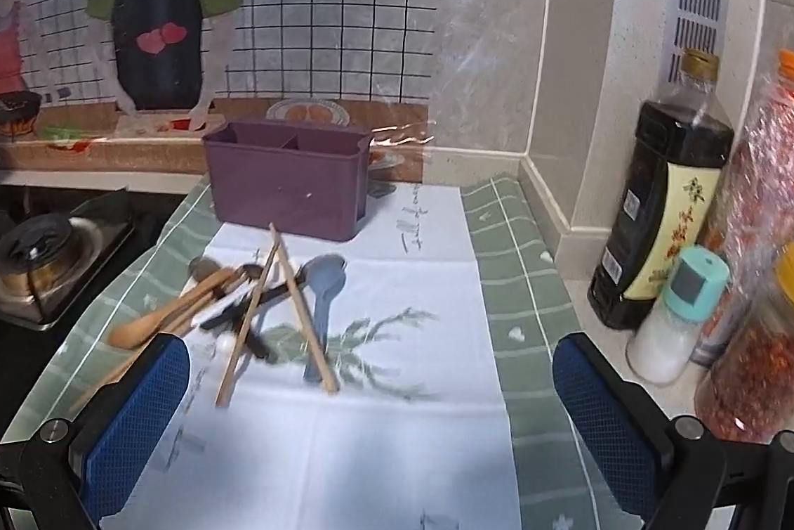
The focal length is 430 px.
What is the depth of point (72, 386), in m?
0.268
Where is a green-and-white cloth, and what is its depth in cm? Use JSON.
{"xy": [360, 471], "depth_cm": 24.7}
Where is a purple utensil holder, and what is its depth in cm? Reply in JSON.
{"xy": [290, 178], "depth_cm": 45.9}
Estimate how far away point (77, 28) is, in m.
0.532
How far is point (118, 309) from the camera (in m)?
0.347
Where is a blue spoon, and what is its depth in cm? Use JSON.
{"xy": [321, 302], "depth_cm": 39.7}
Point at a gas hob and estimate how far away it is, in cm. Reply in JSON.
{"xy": [44, 253], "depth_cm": 37.4}
